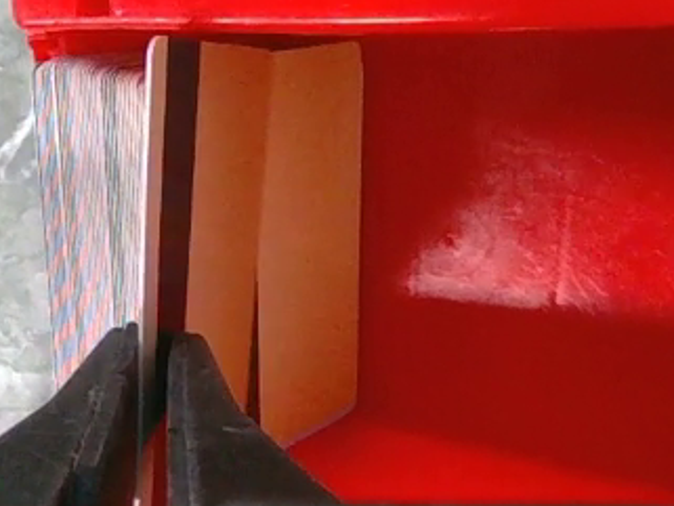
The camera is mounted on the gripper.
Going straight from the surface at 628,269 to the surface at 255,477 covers twelve centimetres.
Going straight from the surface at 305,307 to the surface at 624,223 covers six centimetres.
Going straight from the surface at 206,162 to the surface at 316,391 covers seven centimetres.
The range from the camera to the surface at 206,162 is fifteen centimetres.
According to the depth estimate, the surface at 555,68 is nineteen centimetres from the camera.
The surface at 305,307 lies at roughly nineteen centimetres from the camera.
